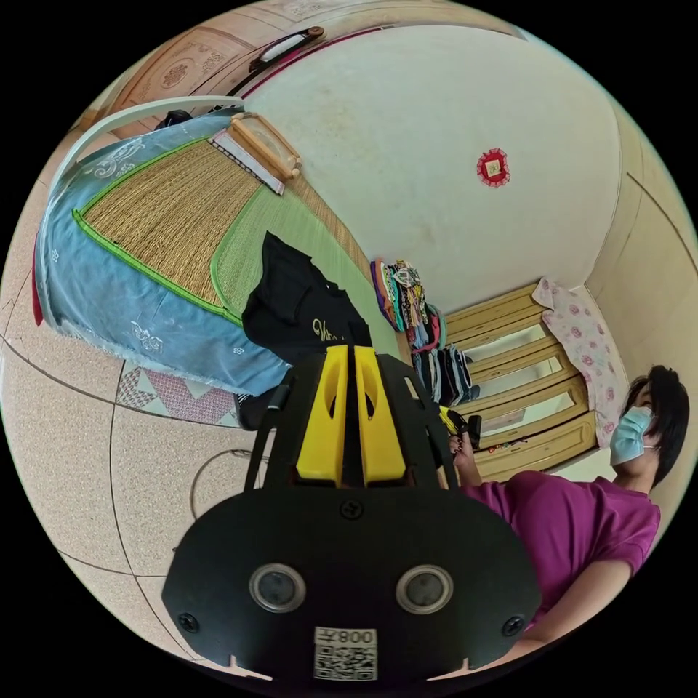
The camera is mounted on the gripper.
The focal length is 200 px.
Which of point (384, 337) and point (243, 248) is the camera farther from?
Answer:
point (384, 337)
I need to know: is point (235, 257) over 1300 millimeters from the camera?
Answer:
No
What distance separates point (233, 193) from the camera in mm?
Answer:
546
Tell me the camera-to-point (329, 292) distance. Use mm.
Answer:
907
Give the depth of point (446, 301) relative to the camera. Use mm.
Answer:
2718
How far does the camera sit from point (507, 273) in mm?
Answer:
2202
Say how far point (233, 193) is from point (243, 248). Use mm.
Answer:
289
